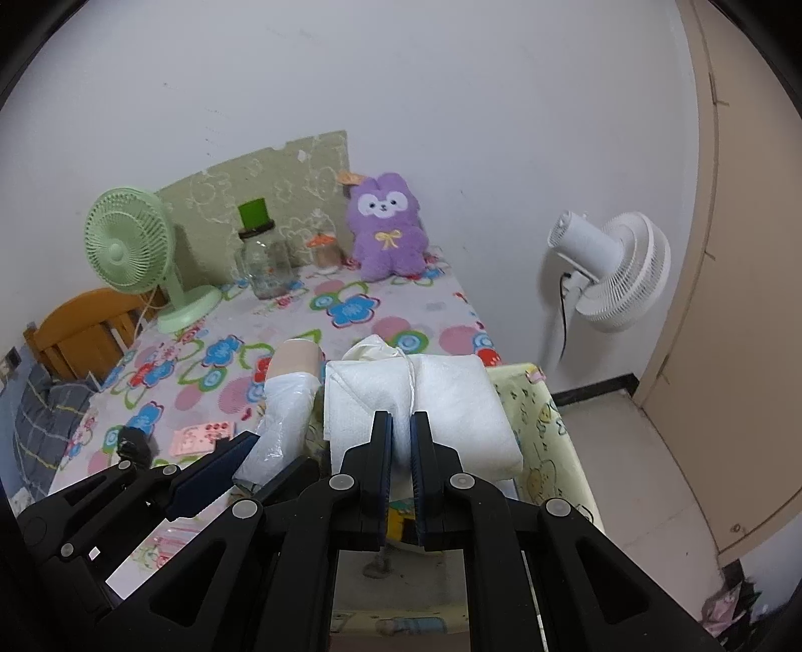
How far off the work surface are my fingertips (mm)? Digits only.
130

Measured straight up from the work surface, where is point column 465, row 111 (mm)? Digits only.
300

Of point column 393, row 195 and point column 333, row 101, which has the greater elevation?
point column 333, row 101

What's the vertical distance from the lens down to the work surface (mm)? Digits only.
237

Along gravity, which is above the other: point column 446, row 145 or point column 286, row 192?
point column 446, row 145

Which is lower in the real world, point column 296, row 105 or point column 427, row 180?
point column 427, row 180

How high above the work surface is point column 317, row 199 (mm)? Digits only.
144

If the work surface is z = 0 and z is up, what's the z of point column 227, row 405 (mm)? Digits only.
0

